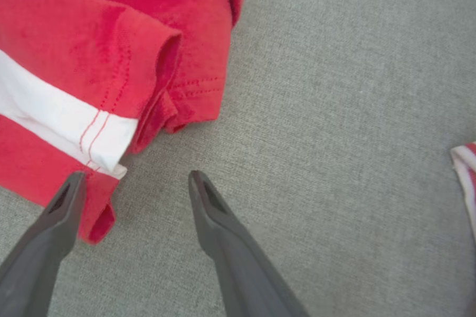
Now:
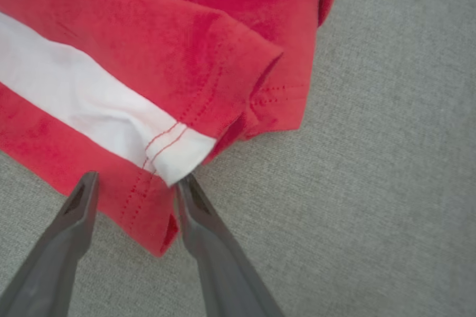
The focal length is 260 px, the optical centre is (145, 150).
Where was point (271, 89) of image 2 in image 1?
[186, 84]
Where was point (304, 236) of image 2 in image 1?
hidden
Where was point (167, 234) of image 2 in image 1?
[97, 223]
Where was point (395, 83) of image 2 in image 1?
[316, 69]
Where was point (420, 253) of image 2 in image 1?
[342, 227]
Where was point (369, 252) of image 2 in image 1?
[293, 229]
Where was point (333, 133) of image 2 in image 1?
[256, 121]
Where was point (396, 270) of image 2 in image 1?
[319, 245]
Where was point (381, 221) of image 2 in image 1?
[303, 199]
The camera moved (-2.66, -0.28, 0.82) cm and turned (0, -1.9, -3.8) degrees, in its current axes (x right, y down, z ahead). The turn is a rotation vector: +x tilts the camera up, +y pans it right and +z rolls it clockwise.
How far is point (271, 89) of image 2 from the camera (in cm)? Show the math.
Match in image 1: (186, 84)
Lens distortion: small
With the camera's turn undone = (186, 84) rotated by (0, 1.9, 3.8) degrees = (199, 87)
Disparity in x = 199 - 271 = -72 px
Pixels from centre = 199 - 145 = 54 px
Depth = (focal length * move right - pixels from centre * move ahead) / disparity = (260 * (-2.66) - 54 * 0.82) / (-72) = (-691.6 - 44.28) / (-72) = -735.88 / (-72) = 10.2 cm
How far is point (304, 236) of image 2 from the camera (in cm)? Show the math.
Match in image 1: hidden, so can't triangulate
Estimated depth ≈ 10.9 cm
